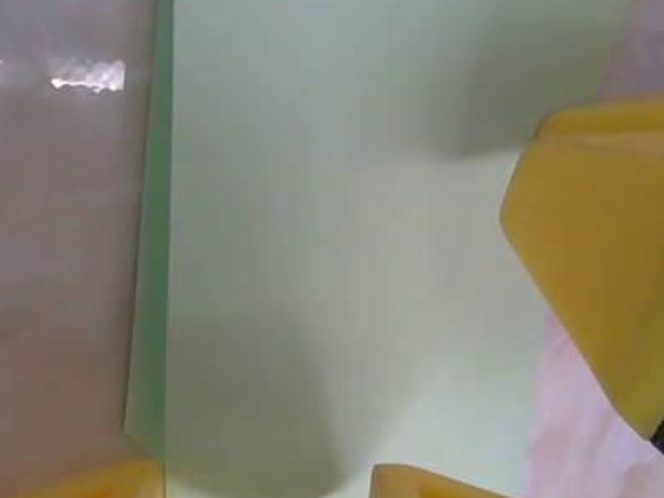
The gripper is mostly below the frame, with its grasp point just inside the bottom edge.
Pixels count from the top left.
Q1. Relative to my fingertips, how far to the side is the paper at pixel (392, 5), in meters? Answer in a sentence.
A1. In the left-right direction, the paper at pixel (392, 5) is displaced from the claw by 0.018 metres right.

Q2. on the wrist cam picture how far up or down is the paper at pixel (392, 5) from where the fingers aim
Report lengths in meters. Answer in a sentence.
A2. In the gripper's own frame, the paper at pixel (392, 5)'s up/down displacement from the approach line is 0.062 metres up.

Q3. Ignoring left-right and up-down, how far ahead of the fingers along the approach axis is the paper at pixel (392, 5), in meters? Answer in a sentence.
A3. The paper at pixel (392, 5) lies ahead of the gripper tips, along the gripper axis, by 0.035 metres.

